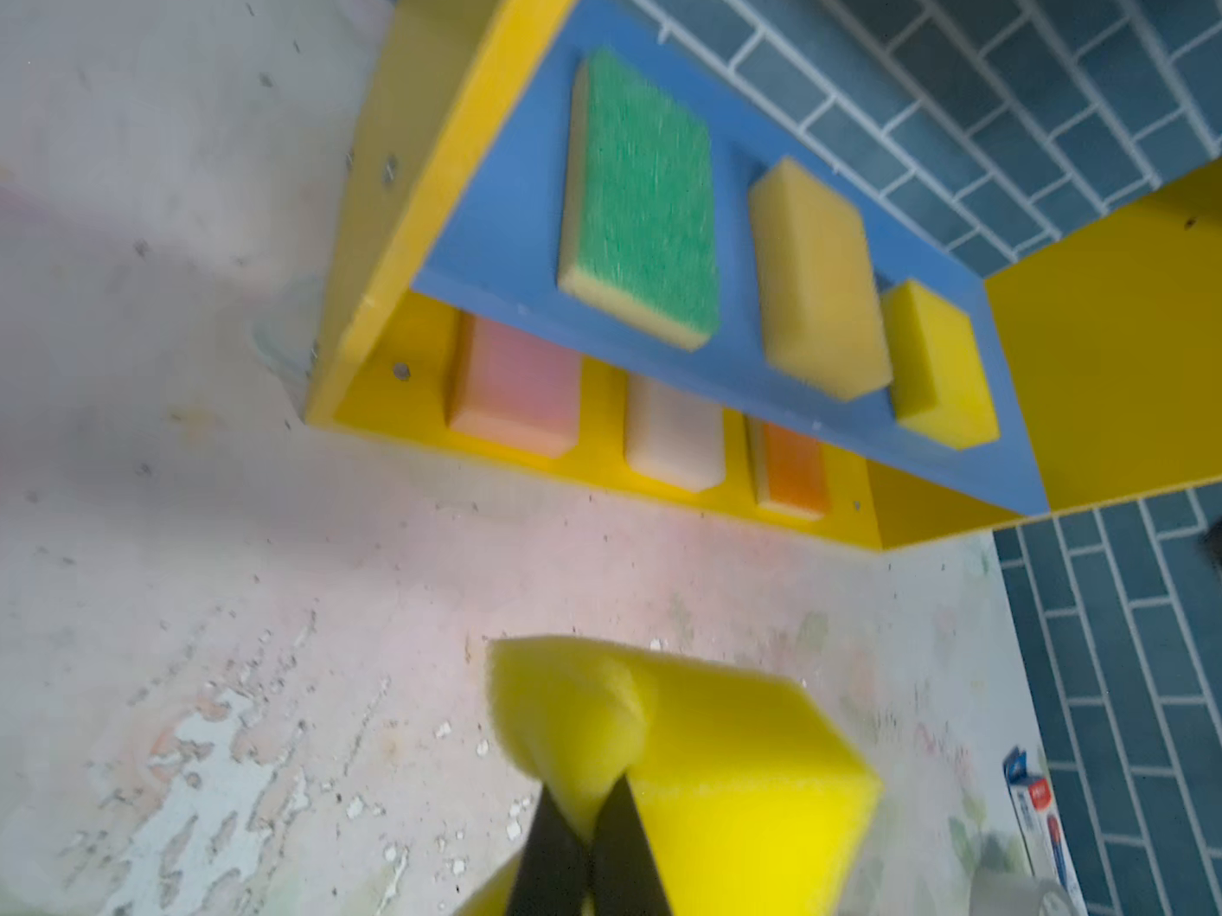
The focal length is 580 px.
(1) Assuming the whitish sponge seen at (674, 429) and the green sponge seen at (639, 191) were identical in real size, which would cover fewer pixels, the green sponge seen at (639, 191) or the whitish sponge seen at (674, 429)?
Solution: the whitish sponge
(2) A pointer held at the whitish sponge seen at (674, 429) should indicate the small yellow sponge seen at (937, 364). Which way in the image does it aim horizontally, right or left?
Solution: right
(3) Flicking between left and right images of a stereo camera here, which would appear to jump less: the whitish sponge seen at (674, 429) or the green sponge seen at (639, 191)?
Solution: the whitish sponge
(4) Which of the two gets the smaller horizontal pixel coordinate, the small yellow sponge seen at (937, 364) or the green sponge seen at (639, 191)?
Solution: the green sponge
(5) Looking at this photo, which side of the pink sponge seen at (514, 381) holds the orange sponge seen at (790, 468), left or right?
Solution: right
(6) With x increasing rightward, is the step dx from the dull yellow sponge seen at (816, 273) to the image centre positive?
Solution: no
